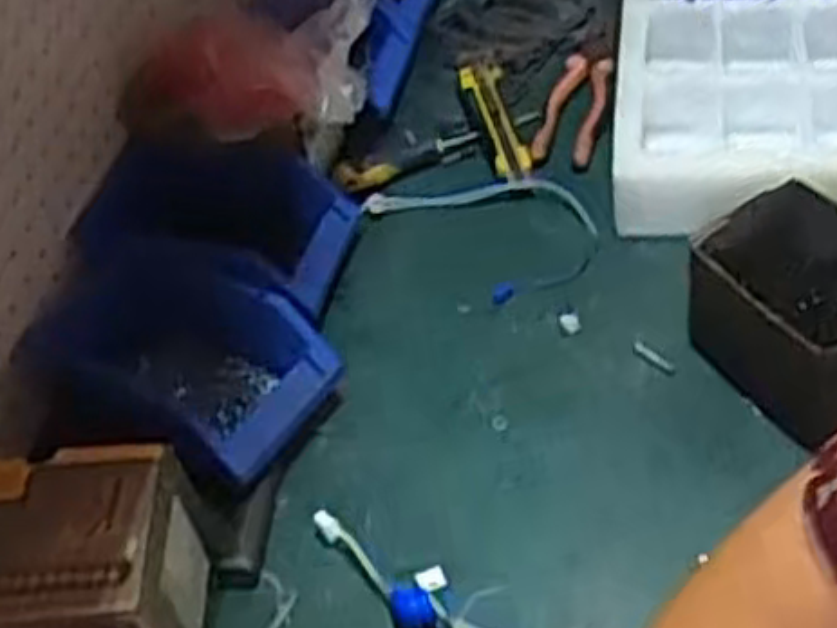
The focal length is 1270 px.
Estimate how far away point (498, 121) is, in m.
1.063
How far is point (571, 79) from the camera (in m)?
1.099
